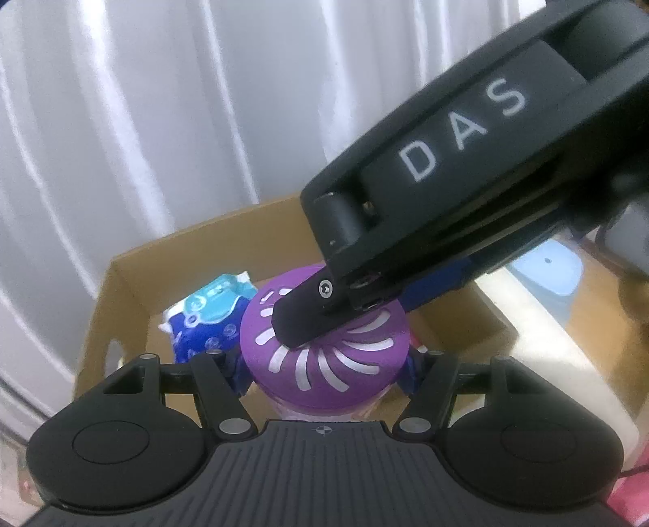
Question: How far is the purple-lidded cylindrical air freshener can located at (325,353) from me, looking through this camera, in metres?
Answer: Approximately 0.107 metres.

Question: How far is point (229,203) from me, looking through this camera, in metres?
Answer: Approximately 0.466 metres.

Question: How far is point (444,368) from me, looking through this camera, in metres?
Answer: Approximately 0.091 metres.

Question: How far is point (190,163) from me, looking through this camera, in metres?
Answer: Approximately 0.400 metres.

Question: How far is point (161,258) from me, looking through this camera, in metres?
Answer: Approximately 0.363 metres.

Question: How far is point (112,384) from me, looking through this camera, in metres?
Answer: Approximately 0.072 metres.

